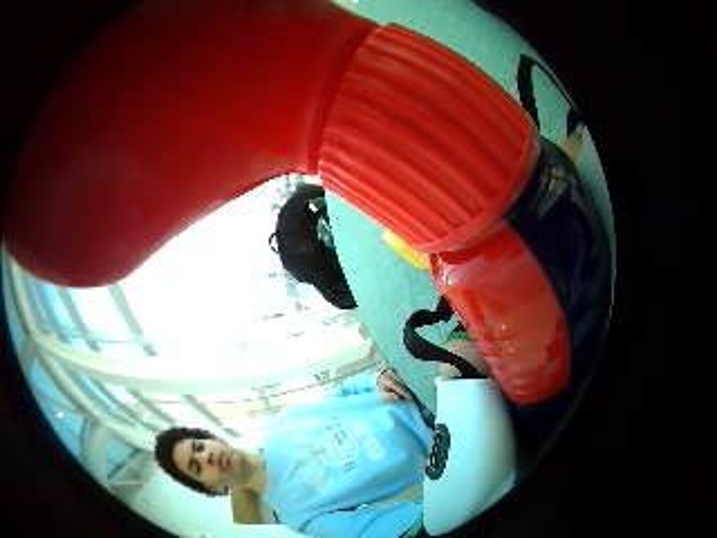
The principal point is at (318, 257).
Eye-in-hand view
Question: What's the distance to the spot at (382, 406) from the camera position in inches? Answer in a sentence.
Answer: The camera is separated from the spot at (382, 406) by 13.8 in.

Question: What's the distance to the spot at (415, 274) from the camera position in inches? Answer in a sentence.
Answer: The camera is separated from the spot at (415, 274) by 9.0 in.

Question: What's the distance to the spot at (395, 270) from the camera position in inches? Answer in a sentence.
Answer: The camera is separated from the spot at (395, 270) by 10.6 in.

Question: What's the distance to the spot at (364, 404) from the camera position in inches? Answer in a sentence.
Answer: The camera is separated from the spot at (364, 404) by 15.1 in.

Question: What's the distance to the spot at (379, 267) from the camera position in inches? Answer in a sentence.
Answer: The camera is separated from the spot at (379, 267) by 12.1 in.

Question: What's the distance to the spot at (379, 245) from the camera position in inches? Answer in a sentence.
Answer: The camera is separated from the spot at (379, 245) by 11.7 in.

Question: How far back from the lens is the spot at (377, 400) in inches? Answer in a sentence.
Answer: The distance between the lens and the spot at (377, 400) is 14.9 in.

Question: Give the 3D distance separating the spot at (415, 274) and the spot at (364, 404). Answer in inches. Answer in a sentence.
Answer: The vector from the spot at (415, 274) to the spot at (364, 404) has a length of 16.6 in.

